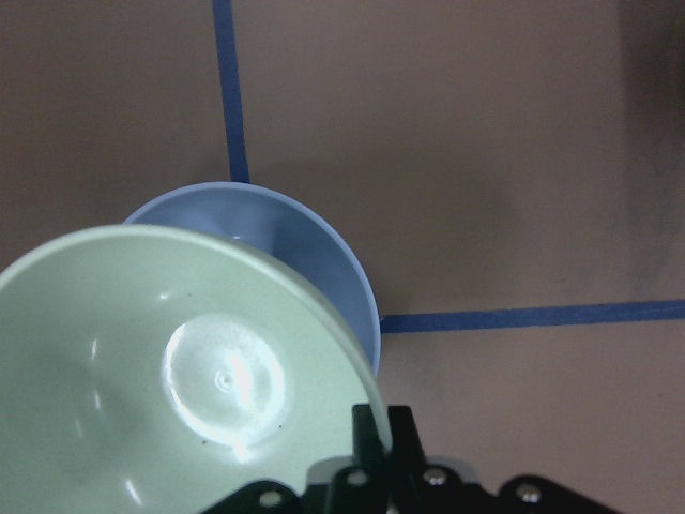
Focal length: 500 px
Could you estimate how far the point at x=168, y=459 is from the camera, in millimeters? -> 203
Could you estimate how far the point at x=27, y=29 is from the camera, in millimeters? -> 266
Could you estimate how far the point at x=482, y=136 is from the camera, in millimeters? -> 246
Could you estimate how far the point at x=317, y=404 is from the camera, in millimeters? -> 192
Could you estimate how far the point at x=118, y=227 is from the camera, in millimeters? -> 167
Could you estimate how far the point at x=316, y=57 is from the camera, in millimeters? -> 250
